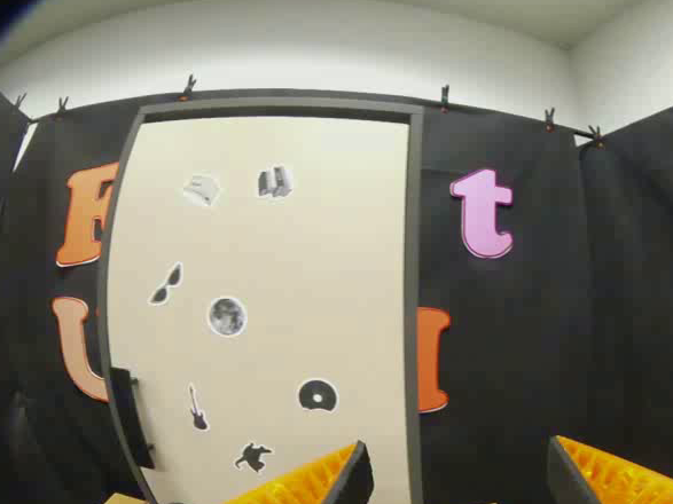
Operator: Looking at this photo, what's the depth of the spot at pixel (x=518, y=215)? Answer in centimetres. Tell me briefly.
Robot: Close to 96.1cm.
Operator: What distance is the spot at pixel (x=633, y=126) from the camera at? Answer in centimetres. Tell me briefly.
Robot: Its depth is about 83.2cm.
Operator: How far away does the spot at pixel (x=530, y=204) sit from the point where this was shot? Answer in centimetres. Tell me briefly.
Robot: Roughly 97.0cm.
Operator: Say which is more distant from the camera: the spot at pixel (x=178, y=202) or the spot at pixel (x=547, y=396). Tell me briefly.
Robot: The spot at pixel (x=547, y=396) is further.
